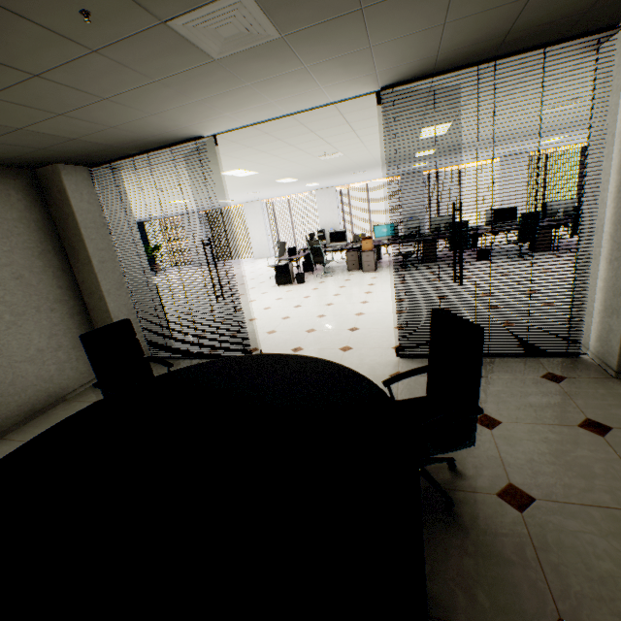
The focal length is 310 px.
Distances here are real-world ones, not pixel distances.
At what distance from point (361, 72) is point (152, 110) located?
187cm

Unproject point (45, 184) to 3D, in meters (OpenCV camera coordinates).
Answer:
(-3.51, -1.66, 4.10)

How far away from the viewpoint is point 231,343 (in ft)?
15.4

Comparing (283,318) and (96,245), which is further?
(283,318)

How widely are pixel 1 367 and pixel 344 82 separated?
4853 millimetres

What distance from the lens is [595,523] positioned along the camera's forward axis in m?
1.78

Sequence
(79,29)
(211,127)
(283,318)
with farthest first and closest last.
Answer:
(283,318), (211,127), (79,29)

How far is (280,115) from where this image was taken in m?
3.47

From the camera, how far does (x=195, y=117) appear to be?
10.3ft

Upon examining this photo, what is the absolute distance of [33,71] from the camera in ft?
6.30

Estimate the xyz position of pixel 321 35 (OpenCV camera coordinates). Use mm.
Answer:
(73, -1789, 2020)

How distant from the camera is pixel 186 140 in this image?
3.82 meters

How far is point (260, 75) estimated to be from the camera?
95.8 inches

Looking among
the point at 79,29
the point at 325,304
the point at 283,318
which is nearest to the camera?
the point at 79,29

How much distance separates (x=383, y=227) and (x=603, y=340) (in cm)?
735

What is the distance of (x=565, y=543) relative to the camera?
1703mm

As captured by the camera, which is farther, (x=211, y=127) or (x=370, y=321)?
(x=370, y=321)

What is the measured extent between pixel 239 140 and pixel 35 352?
12.5 feet

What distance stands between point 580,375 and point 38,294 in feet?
20.8

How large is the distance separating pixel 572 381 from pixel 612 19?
3032 millimetres

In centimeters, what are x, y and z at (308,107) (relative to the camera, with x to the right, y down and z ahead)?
(-3, -218, 333)

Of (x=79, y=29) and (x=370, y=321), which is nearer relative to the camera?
(x=79, y=29)

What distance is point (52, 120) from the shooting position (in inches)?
105
